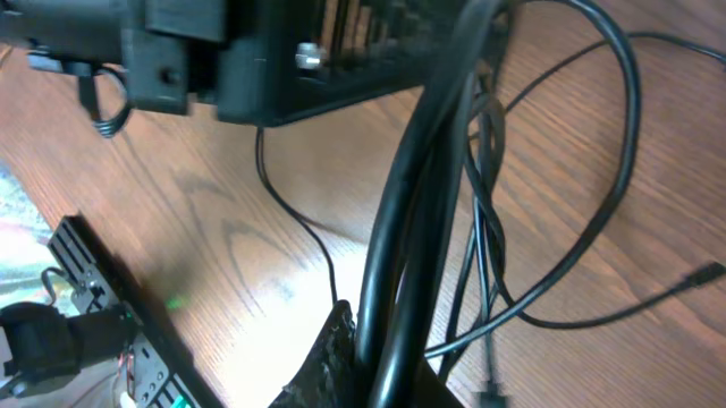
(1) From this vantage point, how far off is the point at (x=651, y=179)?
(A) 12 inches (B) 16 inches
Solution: (A)
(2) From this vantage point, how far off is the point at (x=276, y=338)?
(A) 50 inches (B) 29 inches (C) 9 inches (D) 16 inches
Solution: (D)
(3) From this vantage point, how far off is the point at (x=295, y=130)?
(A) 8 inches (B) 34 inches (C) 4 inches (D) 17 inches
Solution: (D)
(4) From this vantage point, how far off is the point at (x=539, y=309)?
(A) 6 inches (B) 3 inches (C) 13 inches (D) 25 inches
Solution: (C)
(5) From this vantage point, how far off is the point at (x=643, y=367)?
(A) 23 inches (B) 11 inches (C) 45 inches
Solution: (B)
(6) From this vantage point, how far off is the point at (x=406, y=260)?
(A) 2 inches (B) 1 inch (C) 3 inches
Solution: (C)
